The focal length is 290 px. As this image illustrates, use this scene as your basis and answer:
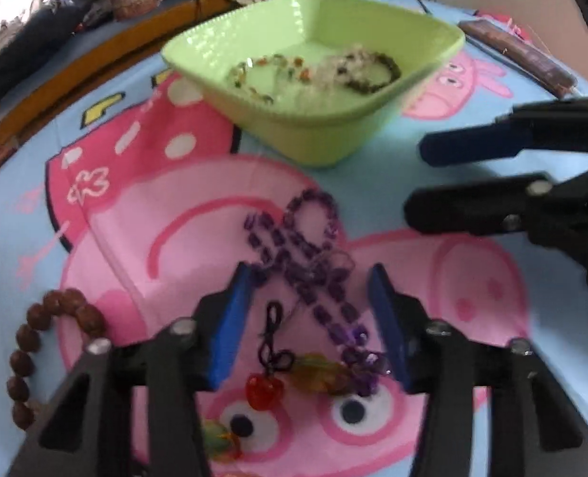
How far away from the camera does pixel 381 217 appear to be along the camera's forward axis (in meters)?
0.139

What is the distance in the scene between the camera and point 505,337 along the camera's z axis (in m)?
0.103

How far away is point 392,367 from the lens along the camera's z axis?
8.0cm

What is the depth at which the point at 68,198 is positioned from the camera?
0.167 meters

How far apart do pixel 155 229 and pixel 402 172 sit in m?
0.138

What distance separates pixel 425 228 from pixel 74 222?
202 millimetres

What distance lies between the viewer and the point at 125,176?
16.9 centimetres

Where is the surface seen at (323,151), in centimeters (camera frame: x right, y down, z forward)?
(1.4, -4.2, 13.5)

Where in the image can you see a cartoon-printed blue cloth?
(566, 353)

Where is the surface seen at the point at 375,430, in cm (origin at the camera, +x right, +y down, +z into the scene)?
(3.0, 7.7, 9.4)

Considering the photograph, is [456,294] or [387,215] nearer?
[456,294]

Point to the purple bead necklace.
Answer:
(305, 250)

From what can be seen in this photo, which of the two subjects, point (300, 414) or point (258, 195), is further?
point (258, 195)

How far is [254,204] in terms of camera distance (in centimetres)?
14.8

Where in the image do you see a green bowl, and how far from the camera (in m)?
[328,131], 0.117 m

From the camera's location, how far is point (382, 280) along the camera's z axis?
0.339 feet

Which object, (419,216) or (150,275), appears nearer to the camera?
(419,216)

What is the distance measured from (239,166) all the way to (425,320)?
0.127 m

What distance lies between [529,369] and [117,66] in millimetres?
459

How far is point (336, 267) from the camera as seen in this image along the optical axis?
129 millimetres
